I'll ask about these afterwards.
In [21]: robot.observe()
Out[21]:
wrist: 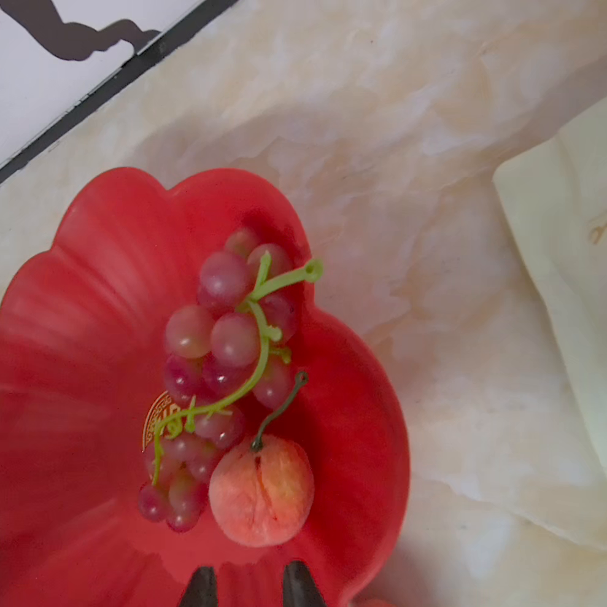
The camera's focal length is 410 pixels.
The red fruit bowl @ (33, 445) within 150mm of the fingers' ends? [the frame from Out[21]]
No
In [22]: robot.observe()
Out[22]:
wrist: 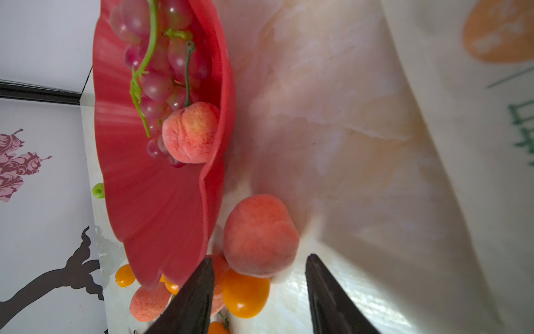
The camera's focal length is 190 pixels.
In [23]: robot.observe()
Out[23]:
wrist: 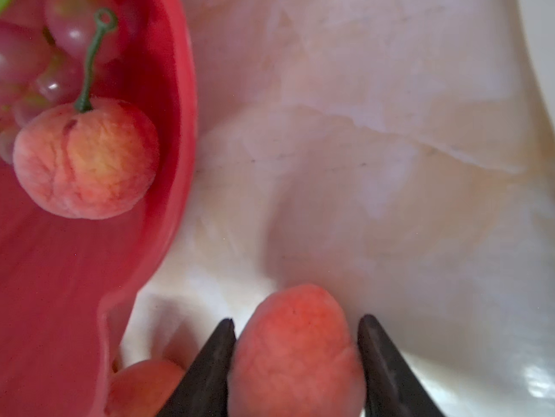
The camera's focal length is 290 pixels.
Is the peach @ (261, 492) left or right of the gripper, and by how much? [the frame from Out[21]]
6mm right
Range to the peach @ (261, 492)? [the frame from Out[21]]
153mm
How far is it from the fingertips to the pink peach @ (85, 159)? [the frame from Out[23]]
83mm
